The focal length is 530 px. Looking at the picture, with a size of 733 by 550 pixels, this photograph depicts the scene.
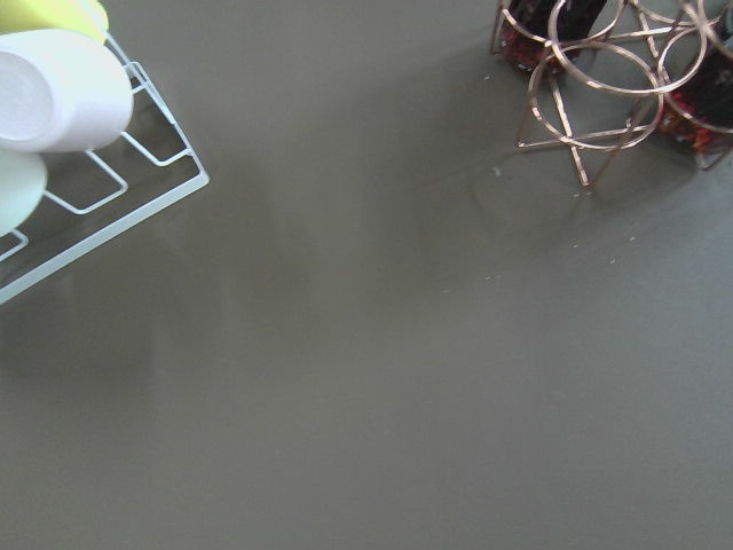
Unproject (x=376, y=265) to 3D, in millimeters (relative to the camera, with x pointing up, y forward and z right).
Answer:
(10, 394, 7)

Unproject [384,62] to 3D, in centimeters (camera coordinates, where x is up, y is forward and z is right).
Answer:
(18.1, 44.6, 1.4)

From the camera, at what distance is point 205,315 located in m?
0.39

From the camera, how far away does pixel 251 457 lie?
0.36 m

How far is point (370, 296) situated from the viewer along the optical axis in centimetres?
38.7

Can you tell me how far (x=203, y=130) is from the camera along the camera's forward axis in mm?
439

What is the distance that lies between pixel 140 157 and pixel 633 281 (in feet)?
1.28

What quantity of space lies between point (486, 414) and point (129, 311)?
26.8cm

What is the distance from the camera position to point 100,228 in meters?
0.42

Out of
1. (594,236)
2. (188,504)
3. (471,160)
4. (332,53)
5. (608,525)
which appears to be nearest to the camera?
(608,525)

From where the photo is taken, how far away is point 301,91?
1.455 ft

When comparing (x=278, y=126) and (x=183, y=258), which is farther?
(x=278, y=126)

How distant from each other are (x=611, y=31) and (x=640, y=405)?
0.28m

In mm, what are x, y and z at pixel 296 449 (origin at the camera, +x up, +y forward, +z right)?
(-116, 359, -48)

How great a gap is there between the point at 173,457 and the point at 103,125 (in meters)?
0.22

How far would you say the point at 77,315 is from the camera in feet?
1.31

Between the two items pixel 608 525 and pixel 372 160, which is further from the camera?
pixel 372 160

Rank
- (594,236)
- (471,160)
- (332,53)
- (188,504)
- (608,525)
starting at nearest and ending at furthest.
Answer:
(608,525) → (188,504) → (594,236) → (471,160) → (332,53)

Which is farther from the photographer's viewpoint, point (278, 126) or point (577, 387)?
point (278, 126)

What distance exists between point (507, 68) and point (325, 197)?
0.18 metres

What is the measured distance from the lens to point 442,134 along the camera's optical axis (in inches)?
16.63

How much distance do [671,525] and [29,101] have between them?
1.441 ft

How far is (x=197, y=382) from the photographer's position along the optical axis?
1.239ft
